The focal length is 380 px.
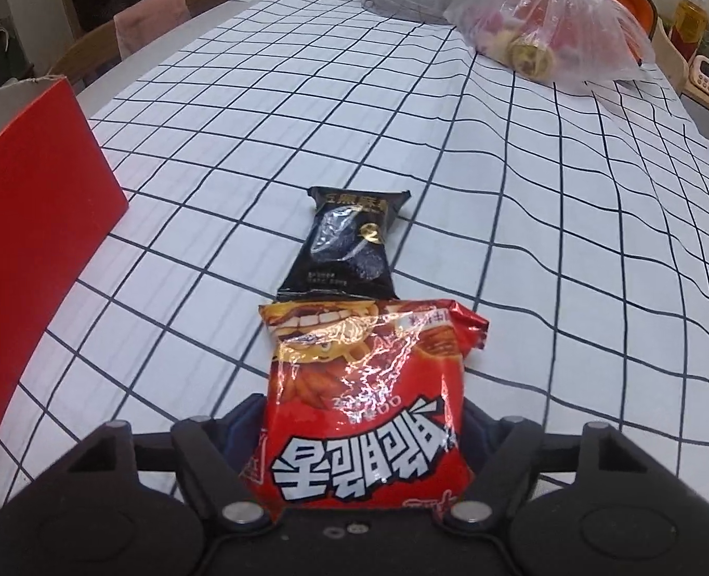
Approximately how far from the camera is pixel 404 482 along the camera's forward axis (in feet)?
0.34

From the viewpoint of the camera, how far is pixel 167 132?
0.28m

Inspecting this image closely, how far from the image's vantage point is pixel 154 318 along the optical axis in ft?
0.61

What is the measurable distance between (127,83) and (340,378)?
0.45 m

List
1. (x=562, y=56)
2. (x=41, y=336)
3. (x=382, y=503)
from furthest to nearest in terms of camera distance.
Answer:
(x=562, y=56)
(x=41, y=336)
(x=382, y=503)

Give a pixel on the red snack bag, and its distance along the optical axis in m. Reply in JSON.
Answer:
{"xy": [367, 399], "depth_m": 0.117}

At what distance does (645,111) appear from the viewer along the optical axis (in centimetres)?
33.6

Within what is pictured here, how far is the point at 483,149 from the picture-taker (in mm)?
252

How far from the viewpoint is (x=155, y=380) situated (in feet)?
0.54

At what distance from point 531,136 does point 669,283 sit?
159 millimetres

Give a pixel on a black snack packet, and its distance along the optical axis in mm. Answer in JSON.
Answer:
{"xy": [349, 243], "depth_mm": 175}

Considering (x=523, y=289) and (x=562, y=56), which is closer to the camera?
(x=523, y=289)

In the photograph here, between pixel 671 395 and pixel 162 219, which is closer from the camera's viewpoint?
pixel 671 395

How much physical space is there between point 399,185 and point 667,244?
0.661 feet

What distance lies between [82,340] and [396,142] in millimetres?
240

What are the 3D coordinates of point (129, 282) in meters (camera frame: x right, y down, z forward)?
(-0.130, -0.005, 0.198)

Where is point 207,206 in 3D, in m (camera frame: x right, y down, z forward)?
(-0.093, -0.053, 0.229)

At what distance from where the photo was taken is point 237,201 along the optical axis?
0.755 ft

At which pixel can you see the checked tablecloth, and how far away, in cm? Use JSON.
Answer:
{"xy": [549, 217], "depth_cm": 22.4}

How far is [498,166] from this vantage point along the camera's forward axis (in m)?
0.24
